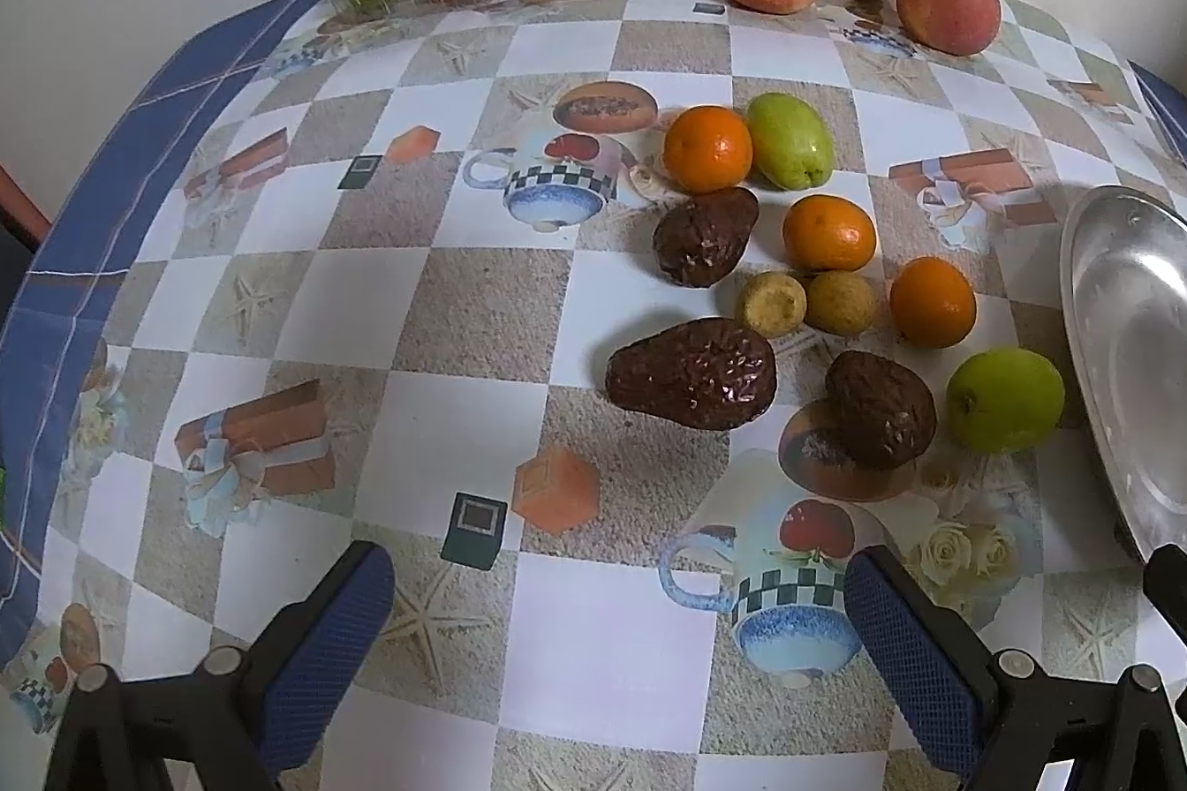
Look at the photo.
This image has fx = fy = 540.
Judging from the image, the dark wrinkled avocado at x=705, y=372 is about 5.5cm long.
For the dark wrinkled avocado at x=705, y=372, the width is 3.4cm.
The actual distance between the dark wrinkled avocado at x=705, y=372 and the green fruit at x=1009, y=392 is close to 10.9cm.
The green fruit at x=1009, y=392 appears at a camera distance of 15.0cm.
